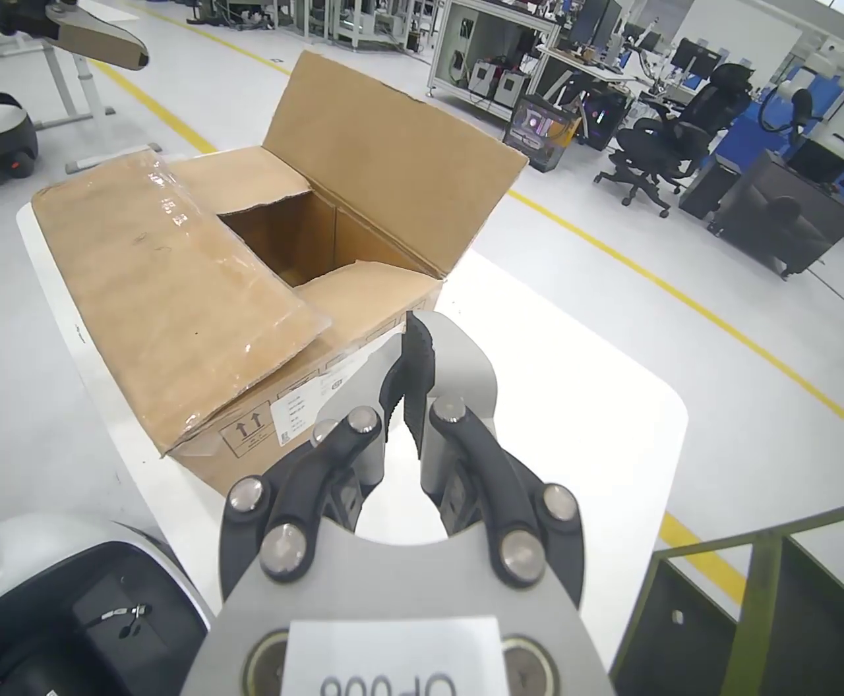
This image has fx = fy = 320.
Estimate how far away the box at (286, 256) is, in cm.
23.4
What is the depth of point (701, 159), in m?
2.12
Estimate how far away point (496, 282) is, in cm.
55.5
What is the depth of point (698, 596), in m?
0.72
